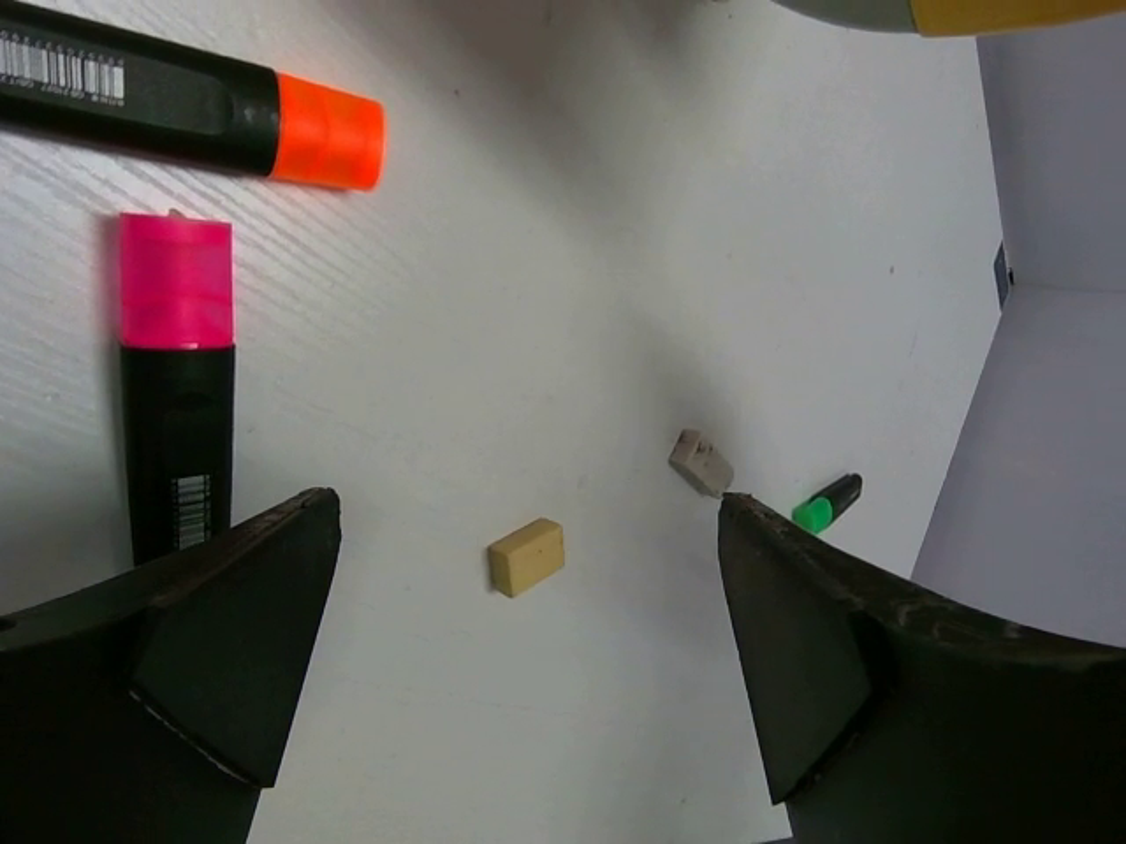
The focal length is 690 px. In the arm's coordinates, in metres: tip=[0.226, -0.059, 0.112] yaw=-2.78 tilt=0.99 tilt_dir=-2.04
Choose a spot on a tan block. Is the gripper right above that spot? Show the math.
Tan block: at (525, 558)
Spot straight below the gripper: (292, 420)
Gap right in the picture ~ 0.090 m
Gap up in the picture ~ -0.077 m
Picture right, in the arm's axes = (cos(yaw), sin(yaw)) = (cos(-2.78), sin(-2.78)) = (-0.935, -0.354)
Picture up, in the arm's axes = (-sin(yaw), cos(yaw)) = (0.354, -0.935)
Move = gap right * picture right + gap up * picture up = 0.090 * (-0.935, -0.354) + (-0.077) * (0.354, -0.935) = (-0.111, 0.040) m
New position = tip + move = (0.226, -0.059) + (-0.111, 0.040) = (0.115, -0.019) m
Length of the move = sqrt((-0.111)**2 + 0.040**2) = 0.118 m
Lined up (within 0.02 m)? 0.118 >= 0.02, so no
